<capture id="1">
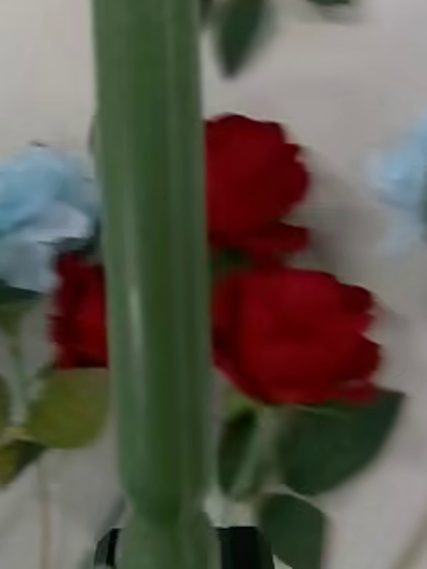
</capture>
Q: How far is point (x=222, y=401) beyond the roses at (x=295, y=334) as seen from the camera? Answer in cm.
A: about 8.0 cm
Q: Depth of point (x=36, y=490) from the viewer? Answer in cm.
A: about 43.8 cm
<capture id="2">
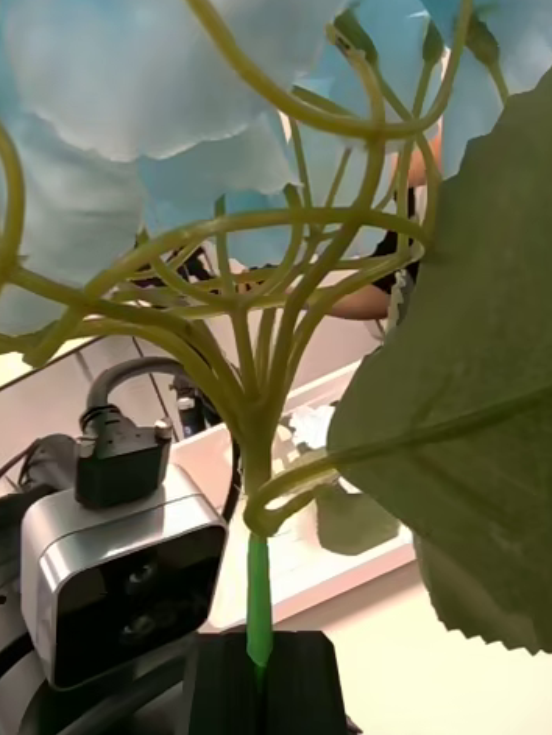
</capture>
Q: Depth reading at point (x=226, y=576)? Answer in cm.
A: about 67.3 cm
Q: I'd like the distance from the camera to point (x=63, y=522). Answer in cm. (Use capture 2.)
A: about 13.4 cm
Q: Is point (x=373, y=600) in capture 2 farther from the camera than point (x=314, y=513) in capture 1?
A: yes
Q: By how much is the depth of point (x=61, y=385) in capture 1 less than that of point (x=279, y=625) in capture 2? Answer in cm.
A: 22.4 cm
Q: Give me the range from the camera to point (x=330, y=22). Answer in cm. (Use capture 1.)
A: about 39.1 cm
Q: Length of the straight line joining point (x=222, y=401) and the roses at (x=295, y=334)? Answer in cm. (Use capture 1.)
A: about 9.6 cm
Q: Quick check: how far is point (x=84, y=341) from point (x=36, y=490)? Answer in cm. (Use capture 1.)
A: about 13.7 cm
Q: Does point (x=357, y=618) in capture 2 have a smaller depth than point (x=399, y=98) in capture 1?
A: no
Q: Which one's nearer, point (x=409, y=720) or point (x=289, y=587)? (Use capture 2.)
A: point (x=409, y=720)
